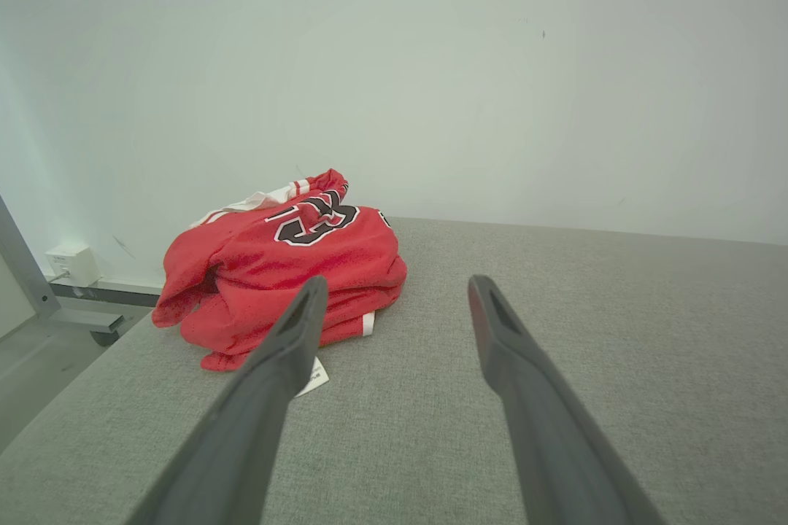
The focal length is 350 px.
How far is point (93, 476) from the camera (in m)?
0.202
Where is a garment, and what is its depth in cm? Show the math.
Location: (287, 235)
Opposite edges: (152, 314), (396, 237)
Size in the image = √((396 − 152)² + (314 − 237)²) = 256 px
Real size ≈ 21.1 cm
Depth = focal length × real size / size in the image = 350 × 21.1 / 256 = 28.8 cm
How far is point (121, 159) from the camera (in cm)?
69.2
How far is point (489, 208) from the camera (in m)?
0.644
